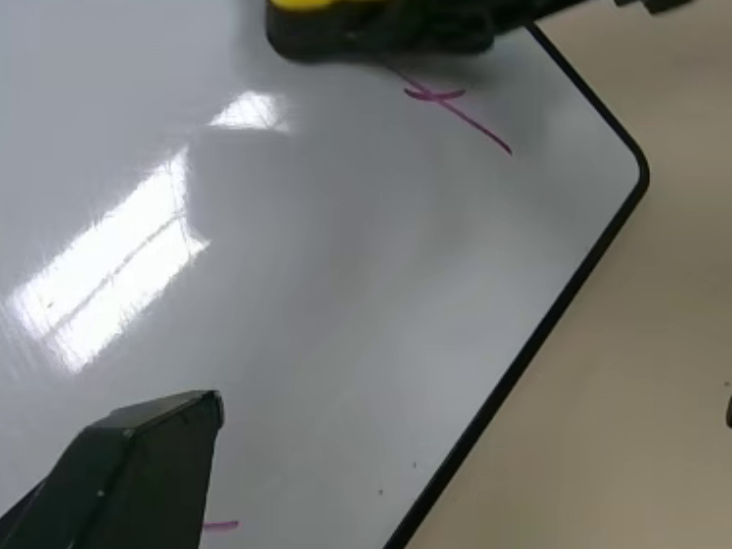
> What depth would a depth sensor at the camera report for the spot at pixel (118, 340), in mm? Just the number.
176
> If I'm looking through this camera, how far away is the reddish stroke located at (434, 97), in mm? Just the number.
245
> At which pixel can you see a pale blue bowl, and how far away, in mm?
Not in frame
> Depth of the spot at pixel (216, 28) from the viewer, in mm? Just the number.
217
